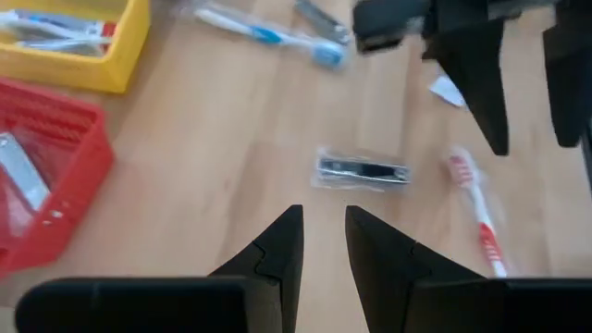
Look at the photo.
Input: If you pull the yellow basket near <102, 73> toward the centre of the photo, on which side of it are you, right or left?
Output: Right
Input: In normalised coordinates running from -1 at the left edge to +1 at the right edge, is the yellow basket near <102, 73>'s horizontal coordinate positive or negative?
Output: Negative
